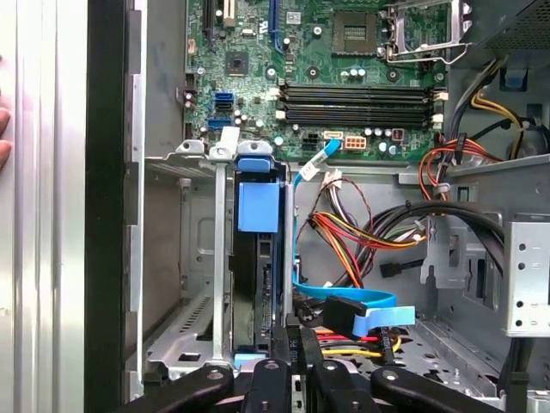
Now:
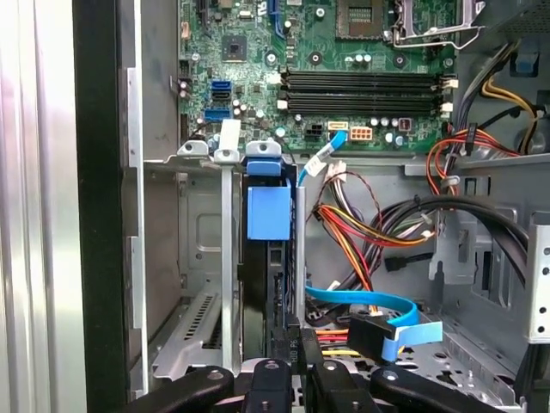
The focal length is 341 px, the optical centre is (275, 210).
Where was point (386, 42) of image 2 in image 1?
[379, 58]
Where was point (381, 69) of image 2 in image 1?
[375, 82]
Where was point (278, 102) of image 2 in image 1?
[277, 113]
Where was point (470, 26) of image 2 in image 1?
[458, 43]
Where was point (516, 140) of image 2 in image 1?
[507, 151]
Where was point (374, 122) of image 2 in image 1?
[368, 132]
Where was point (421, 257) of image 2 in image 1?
[415, 264]
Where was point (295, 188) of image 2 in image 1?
[284, 185]
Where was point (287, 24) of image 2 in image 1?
[286, 41]
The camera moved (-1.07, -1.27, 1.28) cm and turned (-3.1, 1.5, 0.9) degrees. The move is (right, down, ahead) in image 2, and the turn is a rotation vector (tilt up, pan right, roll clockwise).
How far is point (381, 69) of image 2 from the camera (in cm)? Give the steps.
Match in image 1: (375, 82)
Lens distortion: small
With the camera's turn undone = (375, 82) rotated by (3.1, -1.5, -0.9) degrees = (365, 60)
Disparity in x = 365 - 381 = -16 px
Pixels from centre = 365 - 275 = 90 px
Depth = (focal length × move right - pixels from centre × move ahead) / disparity = (341 × (-1.07) - 90 × 1.28) / (-16) = (-364.87 - 115.2) / (-16) = -480.07 / (-16) = 30.0 cm
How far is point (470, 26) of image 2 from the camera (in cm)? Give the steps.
Match in image 1: (458, 43)
Lens distortion: small
With the camera's turn undone = (458, 43) rotated by (3.1, -1.5, -0.9) degrees = (449, 19)
Disparity in x = 449 - 470 = -21 px
Pixels from centre = 449 - 275 = 174 px
Depth = (focal length × move right - pixels from centre × move ahead) / disparity = (341 × (-1.07) - 174 × 1.28) / (-21) = (-364.87 - 222.72) / (-21) = -587.59 / (-21) = 28.0 cm
